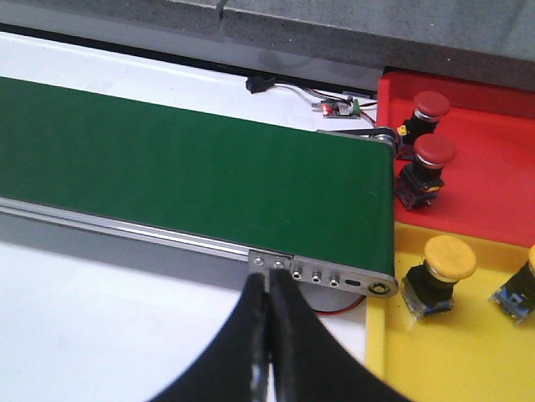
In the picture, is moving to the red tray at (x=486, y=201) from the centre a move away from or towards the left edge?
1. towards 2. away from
2
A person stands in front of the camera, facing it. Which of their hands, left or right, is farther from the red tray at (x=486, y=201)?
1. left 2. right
2
